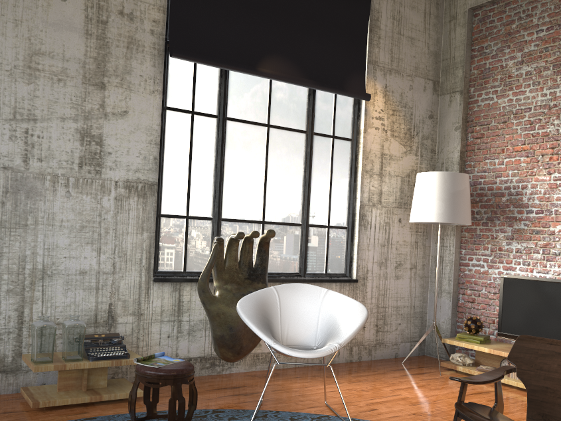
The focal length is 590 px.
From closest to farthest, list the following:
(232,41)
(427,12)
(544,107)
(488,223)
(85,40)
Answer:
(85,40) < (232,41) < (544,107) < (488,223) < (427,12)

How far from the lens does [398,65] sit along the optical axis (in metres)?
7.28

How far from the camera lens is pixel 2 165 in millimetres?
4795

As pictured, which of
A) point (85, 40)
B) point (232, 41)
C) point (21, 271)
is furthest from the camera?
point (232, 41)

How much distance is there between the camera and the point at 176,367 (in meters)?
4.06

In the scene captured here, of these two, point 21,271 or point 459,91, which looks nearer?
point 21,271

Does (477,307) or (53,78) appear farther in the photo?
(477,307)

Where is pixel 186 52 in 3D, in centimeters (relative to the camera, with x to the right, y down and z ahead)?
(-88, -148, 559)

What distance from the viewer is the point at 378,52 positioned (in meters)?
7.10

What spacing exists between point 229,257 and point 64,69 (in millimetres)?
2191

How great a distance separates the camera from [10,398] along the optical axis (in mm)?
4674

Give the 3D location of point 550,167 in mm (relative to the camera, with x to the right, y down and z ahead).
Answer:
(2910, -459, 6444)

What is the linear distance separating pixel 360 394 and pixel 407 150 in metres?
3.26

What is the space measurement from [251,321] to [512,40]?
475cm

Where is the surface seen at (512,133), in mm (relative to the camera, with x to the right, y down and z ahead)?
(2663, -878, 6872)

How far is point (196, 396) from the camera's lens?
4.26 meters

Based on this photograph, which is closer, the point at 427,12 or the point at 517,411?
the point at 517,411

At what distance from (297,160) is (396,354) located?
274 centimetres

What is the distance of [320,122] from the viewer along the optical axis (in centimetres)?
675

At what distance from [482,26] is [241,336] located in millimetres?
4852

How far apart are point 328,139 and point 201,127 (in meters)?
1.62

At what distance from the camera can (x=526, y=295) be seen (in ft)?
20.3

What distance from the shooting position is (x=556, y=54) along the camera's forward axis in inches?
256
